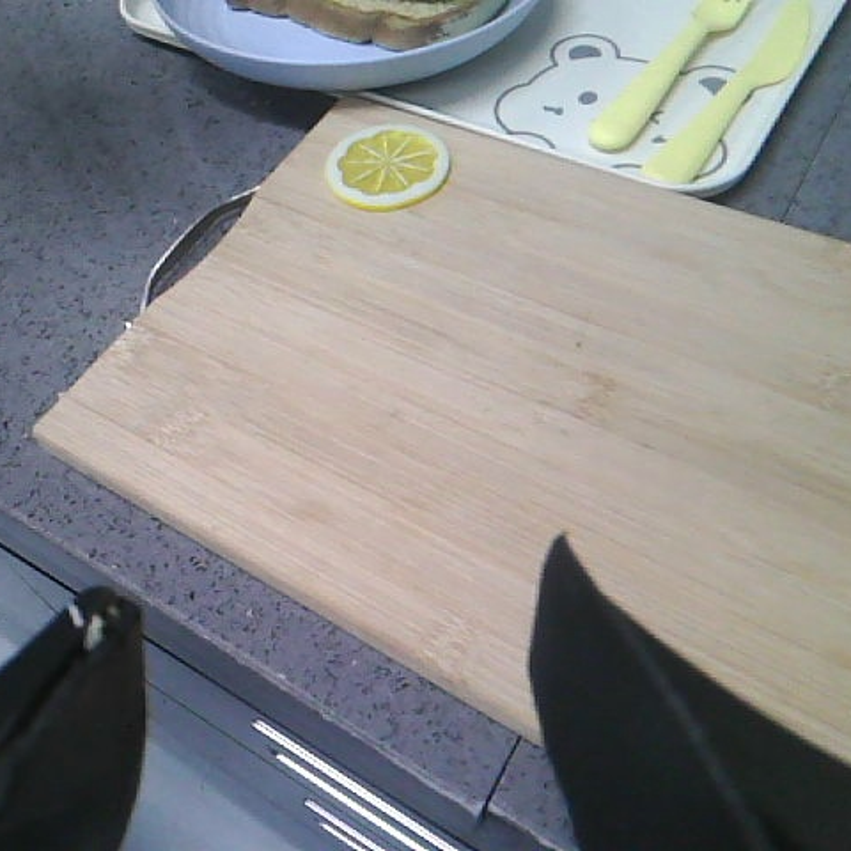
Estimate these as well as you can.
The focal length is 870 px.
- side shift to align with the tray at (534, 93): right by 10.9 centimetres
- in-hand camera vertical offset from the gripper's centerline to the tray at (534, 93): up by 6.3 centimetres
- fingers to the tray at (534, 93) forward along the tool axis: 38.8 centimetres
